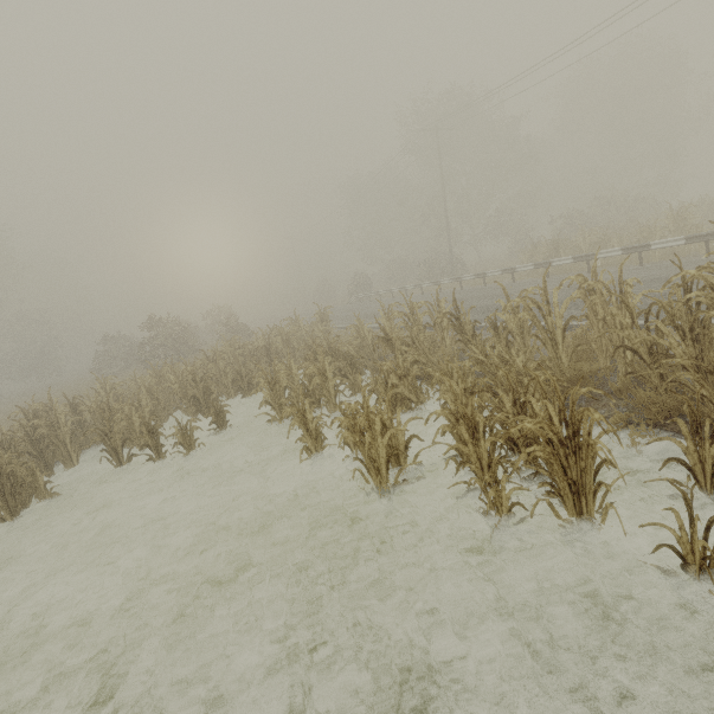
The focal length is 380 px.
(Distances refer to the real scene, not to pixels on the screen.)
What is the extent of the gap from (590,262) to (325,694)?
19.3m

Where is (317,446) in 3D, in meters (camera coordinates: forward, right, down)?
(7.03, -0.73, 1.68)

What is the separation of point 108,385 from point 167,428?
2376 mm

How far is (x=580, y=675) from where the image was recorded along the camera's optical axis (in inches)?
118

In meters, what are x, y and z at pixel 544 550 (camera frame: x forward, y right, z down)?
(4.25, 2.10, 2.18)

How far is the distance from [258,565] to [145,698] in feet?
5.76

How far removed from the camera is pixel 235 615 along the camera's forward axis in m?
4.53

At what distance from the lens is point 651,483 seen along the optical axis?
4.60 m

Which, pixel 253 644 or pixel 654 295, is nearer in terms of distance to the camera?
pixel 253 644

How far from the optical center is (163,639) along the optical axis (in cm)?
445

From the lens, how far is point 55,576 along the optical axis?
626 centimetres

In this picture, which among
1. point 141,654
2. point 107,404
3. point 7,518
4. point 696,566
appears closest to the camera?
point 696,566

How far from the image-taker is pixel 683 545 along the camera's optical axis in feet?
9.92

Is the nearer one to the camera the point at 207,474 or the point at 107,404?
the point at 207,474

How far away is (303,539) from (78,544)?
4.74m

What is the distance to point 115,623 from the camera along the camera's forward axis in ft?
16.2

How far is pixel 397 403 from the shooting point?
307 inches

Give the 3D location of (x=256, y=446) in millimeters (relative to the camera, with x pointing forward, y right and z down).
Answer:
(9646, -2581, 2313)

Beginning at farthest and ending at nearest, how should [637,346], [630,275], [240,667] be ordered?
[630,275] > [637,346] > [240,667]

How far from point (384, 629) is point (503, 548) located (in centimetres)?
160

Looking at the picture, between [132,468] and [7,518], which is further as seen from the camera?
[132,468]
